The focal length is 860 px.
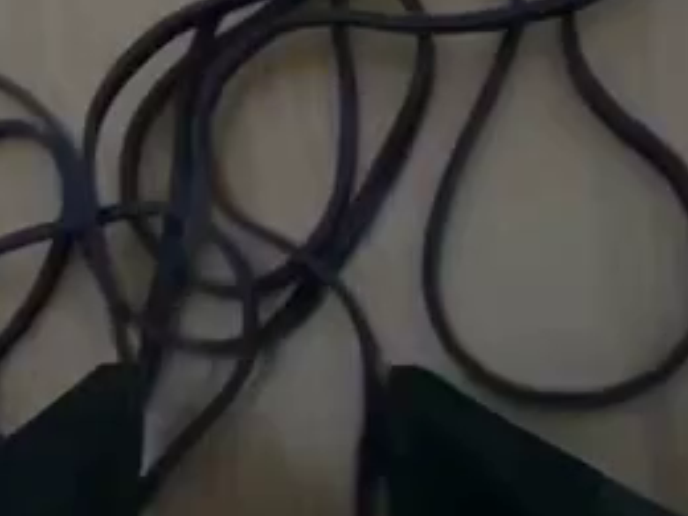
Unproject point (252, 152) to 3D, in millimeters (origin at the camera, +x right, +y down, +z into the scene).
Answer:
(-13, -15, 119)

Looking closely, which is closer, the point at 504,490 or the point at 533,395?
the point at 504,490

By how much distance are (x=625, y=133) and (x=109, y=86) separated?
68 mm

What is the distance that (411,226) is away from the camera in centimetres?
11.3

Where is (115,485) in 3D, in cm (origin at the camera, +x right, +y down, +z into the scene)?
(-2.3, 2.3, 8.4)

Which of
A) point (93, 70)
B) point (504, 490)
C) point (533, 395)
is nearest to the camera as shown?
point (504, 490)

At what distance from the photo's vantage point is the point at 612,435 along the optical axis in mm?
104

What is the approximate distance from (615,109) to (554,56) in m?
0.010

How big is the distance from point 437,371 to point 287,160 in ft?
0.112

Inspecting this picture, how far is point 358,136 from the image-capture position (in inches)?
4.58

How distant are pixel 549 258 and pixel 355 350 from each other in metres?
0.025

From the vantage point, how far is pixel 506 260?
11.0 cm

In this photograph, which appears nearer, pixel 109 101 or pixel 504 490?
pixel 504 490

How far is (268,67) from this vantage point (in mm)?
121

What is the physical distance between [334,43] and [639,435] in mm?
62

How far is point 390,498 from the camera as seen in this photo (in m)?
0.099

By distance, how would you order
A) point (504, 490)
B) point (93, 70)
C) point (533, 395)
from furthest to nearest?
point (93, 70), point (533, 395), point (504, 490)

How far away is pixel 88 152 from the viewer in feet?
0.399

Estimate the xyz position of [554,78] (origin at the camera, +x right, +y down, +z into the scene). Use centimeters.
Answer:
(2.5, -2.2, 11.4)

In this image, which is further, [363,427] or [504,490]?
[363,427]

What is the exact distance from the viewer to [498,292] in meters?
0.109

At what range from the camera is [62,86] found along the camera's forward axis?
0.416ft
